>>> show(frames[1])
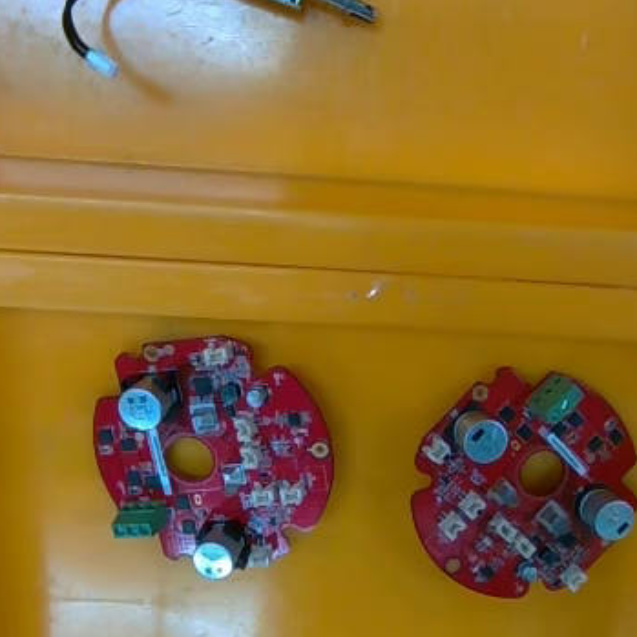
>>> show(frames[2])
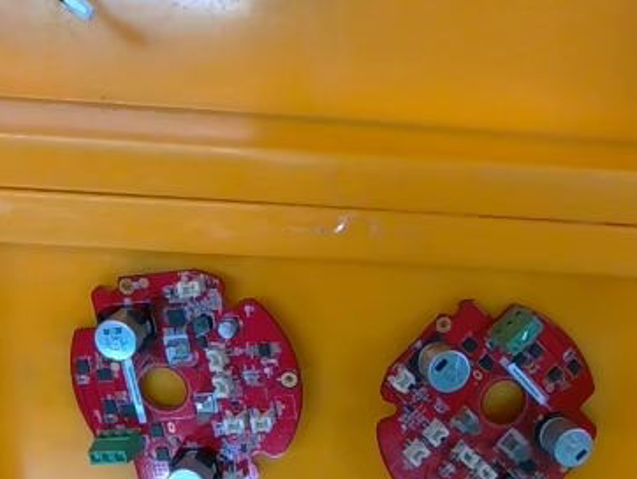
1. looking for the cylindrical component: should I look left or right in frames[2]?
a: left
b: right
b
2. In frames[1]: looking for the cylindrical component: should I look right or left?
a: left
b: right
b
